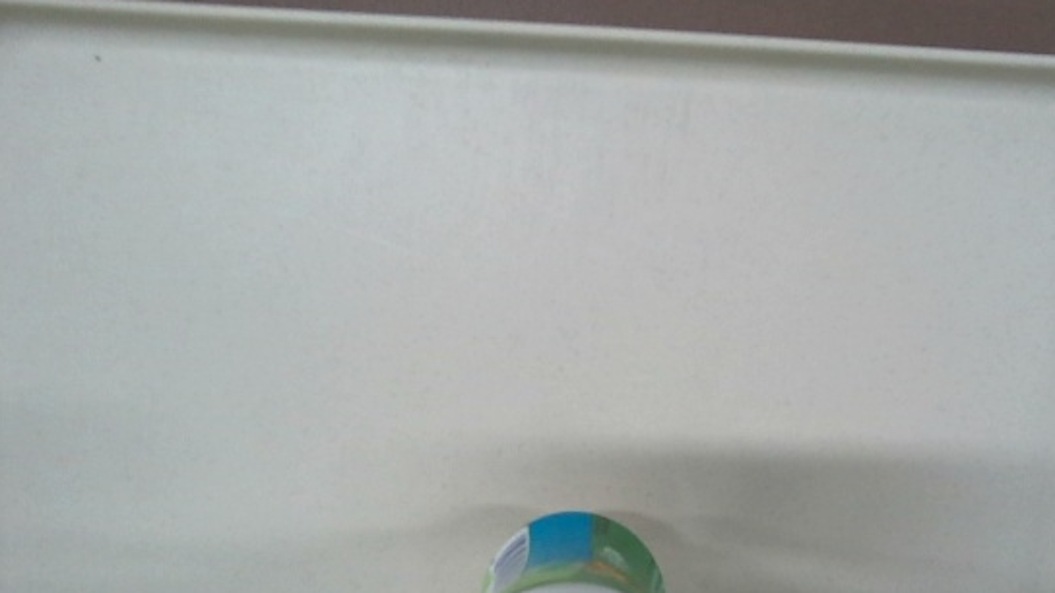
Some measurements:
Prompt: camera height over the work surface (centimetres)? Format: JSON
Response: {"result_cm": 24.1}

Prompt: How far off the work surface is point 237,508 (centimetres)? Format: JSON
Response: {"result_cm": 0.0}

